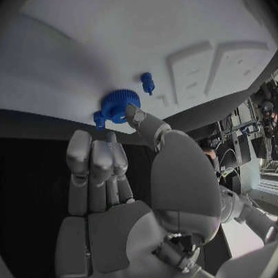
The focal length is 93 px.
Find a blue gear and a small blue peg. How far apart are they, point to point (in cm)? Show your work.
Blue gear: pixel (115, 105), depth ≈ 11.8 cm
Small blue peg: pixel (148, 83), depth ≈ 9.1 cm
Difference in the image plane ≈ 4.1 cm
Depth difference = 11.8 − 9.1 = 2.7 cm
Distance = √(difference in the image plane² + depth difference²) = √(4.1² + 2.7²) = 4.9 cm
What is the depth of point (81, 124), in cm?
16.1
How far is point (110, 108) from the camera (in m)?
0.121
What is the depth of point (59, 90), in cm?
7.4
